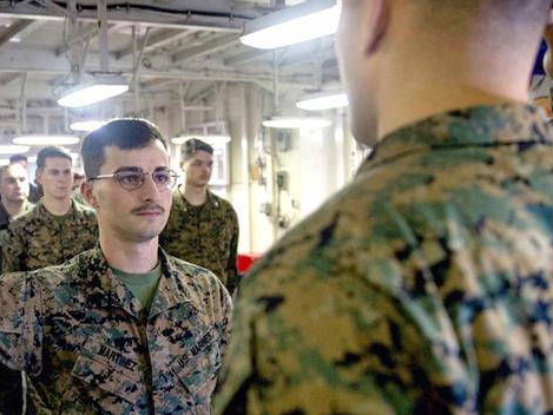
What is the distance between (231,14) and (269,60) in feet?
13.7

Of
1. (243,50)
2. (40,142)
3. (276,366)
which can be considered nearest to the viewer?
(276,366)

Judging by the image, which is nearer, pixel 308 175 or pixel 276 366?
pixel 276 366

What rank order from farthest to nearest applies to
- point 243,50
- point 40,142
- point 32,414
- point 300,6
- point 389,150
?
point 243,50 > point 40,142 > point 32,414 > point 300,6 > point 389,150

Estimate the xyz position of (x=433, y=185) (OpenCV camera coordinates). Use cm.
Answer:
(17, -2, 72)

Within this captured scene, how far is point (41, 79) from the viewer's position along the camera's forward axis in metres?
11.6

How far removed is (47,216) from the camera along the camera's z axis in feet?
14.2

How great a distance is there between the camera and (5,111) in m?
15.3

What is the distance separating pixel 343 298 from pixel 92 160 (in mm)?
1595

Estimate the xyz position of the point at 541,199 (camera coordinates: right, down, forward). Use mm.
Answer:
(301, -7, 769)

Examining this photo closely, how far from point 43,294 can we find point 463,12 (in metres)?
1.31

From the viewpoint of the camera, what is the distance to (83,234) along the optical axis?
4433 millimetres

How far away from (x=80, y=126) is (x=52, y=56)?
78.1 inches

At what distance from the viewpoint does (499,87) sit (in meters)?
0.83

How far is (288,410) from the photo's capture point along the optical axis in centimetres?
65

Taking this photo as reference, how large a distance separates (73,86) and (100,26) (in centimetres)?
56

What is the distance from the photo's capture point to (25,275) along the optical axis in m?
1.67

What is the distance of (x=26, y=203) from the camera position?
5545 millimetres

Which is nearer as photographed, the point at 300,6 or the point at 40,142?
the point at 300,6

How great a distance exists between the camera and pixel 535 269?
720mm

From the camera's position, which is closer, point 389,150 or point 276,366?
point 276,366

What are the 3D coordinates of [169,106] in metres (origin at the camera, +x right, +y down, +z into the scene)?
(-2.50, -2.32, 14.72)

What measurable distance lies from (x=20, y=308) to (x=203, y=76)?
29.6 ft
